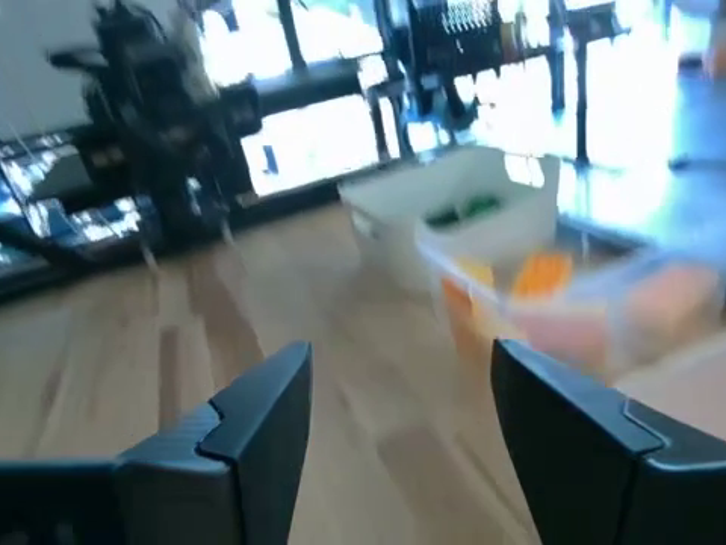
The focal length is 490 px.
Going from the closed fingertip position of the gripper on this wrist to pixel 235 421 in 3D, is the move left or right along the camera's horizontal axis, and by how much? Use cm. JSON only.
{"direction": "left", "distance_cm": 2.7}

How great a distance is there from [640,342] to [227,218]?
553mm

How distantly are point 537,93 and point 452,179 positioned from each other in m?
3.22

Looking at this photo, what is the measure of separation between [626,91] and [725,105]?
2.294 ft

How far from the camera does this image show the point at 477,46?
304.5 centimetres

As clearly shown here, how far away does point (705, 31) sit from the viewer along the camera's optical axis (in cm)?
389.2

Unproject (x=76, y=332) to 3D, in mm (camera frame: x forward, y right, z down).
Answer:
(519, -309, 64)

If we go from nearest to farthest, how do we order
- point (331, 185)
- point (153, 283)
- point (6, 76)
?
point (153, 283) → point (331, 185) → point (6, 76)

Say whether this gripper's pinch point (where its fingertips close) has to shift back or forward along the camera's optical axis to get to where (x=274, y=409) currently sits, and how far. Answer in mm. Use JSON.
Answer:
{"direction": "back", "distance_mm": 37}

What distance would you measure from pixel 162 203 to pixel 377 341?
0.41 metres

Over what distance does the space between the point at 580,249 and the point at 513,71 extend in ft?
10.39

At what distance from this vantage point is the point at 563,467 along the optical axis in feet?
0.25

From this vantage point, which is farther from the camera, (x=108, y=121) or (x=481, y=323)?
(x=108, y=121)

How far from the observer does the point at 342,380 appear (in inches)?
14.28

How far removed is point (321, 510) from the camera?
0.27 meters

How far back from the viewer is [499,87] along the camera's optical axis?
3238mm

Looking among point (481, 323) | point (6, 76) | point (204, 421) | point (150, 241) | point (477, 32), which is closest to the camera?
point (204, 421)

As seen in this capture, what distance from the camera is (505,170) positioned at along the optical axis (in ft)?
1.89

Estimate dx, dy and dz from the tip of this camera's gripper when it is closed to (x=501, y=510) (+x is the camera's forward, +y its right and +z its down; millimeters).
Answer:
(141, 62, 104)

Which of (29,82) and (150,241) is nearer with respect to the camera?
(150,241)

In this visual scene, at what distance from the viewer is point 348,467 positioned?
29.2 cm

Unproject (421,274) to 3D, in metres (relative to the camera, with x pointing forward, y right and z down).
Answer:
(0.454, 0.054, 0.002)

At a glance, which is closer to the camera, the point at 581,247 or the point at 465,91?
the point at 581,247

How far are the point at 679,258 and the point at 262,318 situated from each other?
1.118 ft

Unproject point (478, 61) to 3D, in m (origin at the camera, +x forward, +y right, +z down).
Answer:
(3.092, 0.730, -1.335)

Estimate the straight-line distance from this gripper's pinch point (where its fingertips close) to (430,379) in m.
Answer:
0.25

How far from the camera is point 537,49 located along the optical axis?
10.749ft
